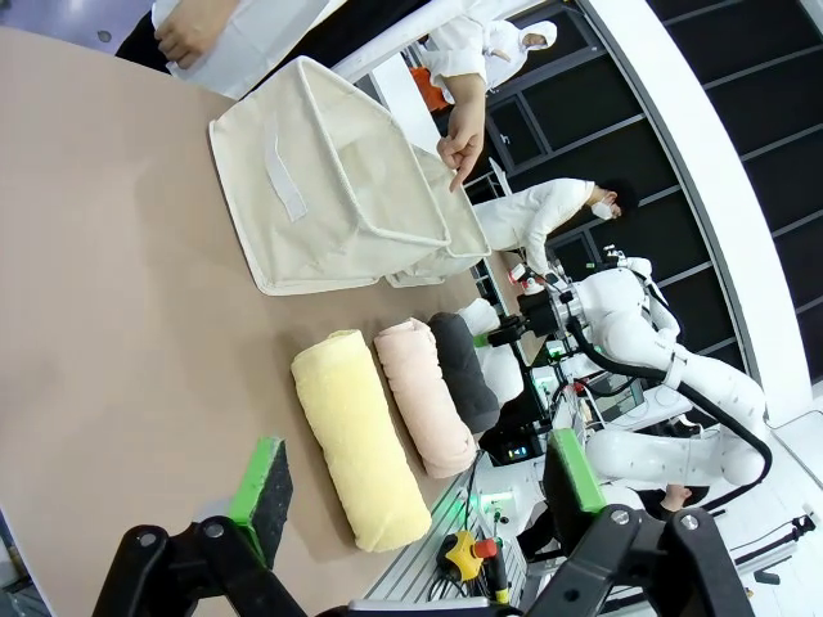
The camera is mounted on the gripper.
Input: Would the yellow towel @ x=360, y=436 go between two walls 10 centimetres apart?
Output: yes
